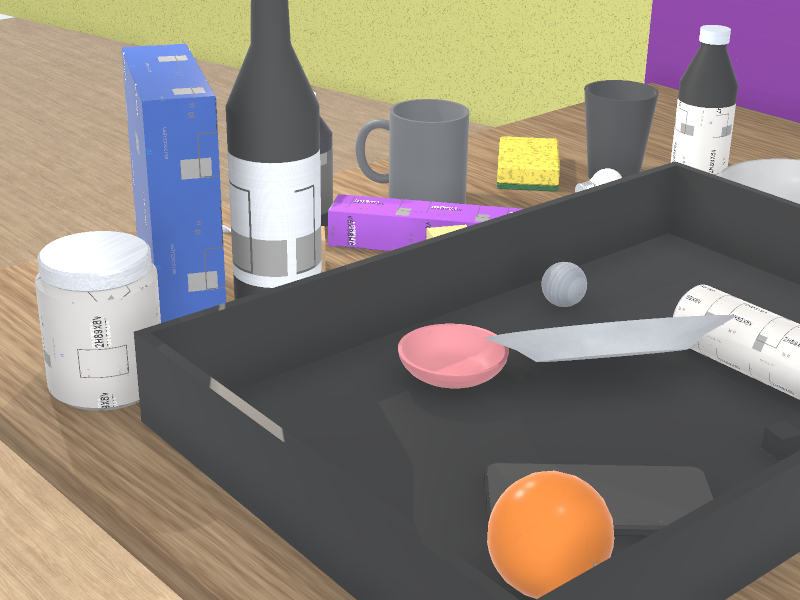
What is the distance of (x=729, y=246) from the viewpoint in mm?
1227

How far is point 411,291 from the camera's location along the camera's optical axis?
1073 millimetres

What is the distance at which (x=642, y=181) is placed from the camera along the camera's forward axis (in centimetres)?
122.5

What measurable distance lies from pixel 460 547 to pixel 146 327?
299 millimetres

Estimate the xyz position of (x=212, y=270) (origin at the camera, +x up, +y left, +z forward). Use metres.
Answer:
(0.024, 0.150, 1.023)

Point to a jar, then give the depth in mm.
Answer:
(95, 316), 921 mm

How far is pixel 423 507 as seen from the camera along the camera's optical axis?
850 millimetres

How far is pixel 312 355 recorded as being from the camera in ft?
3.364

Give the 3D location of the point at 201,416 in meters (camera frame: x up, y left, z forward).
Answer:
(-0.079, 0.135, 0.866)

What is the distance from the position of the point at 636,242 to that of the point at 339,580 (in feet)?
1.941

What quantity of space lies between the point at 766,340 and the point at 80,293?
516 mm

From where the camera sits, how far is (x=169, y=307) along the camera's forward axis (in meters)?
1.026

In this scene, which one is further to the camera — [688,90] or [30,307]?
[688,90]

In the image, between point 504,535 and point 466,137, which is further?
point 466,137

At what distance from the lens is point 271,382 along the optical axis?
3.274 ft

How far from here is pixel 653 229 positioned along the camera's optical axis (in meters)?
1.264

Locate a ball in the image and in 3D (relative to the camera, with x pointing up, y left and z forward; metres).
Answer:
(564, 284), at (0.013, -0.142, 1.103)

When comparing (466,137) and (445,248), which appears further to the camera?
(466,137)

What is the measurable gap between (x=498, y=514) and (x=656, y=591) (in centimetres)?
9.9
